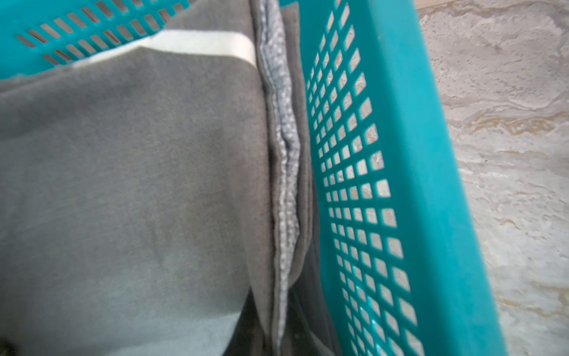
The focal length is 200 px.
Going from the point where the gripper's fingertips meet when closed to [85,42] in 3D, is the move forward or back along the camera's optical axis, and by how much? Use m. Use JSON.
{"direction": "forward", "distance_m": 0.040}

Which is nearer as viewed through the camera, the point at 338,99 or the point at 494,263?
the point at 338,99

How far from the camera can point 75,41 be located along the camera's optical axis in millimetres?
133

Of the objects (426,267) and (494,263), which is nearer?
(426,267)

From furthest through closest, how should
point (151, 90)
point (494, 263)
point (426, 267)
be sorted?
point (494, 263) > point (151, 90) > point (426, 267)

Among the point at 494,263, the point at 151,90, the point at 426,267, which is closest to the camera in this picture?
the point at 426,267

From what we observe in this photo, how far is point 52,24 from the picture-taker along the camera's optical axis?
0.120 metres

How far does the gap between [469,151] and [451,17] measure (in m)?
0.102

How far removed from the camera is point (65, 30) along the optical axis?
0.419ft

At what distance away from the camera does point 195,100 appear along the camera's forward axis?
78 millimetres

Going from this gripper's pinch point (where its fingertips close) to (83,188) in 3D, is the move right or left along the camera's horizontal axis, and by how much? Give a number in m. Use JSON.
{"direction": "left", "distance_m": 0.083}

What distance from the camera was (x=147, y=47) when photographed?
0.248 ft

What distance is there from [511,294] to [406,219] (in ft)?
0.485

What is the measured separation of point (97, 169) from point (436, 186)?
12.4 cm

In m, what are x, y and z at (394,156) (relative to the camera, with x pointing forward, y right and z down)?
(0.066, 0.039, -0.006)

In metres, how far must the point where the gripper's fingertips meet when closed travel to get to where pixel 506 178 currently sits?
0.175

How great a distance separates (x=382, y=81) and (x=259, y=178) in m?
0.052

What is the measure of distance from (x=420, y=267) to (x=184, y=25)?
0.110 meters

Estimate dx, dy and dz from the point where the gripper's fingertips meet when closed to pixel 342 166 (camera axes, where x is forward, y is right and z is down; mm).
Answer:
(14, 36, -55)

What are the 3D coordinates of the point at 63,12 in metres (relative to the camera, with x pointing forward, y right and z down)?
(0.115, -0.123, -0.088)

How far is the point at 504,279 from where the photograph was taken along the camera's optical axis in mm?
135

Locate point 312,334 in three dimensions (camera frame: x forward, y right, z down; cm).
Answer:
(6.4, 1.2, 4.8)

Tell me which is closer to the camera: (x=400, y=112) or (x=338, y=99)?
(x=400, y=112)

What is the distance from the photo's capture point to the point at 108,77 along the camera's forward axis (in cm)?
7.6

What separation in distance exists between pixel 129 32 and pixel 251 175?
135 millimetres

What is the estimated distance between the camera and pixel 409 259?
0.067m

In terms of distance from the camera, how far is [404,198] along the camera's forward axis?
6.4cm
